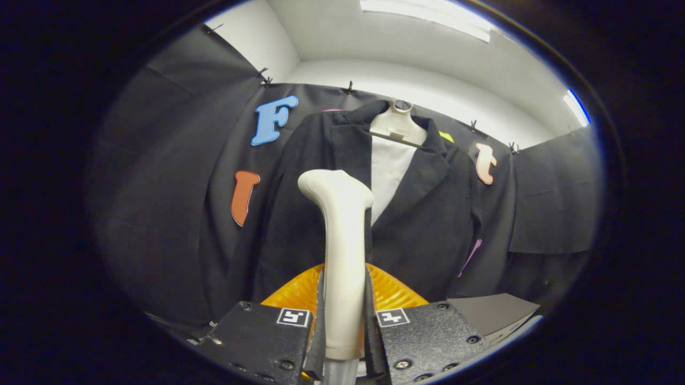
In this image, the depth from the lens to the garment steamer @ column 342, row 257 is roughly 11.3 centimetres.
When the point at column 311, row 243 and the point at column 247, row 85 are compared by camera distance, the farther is the point at column 247, row 85.
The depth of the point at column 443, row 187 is 27.2 centimetres.
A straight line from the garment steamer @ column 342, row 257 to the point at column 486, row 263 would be 107.2 centimetres long.
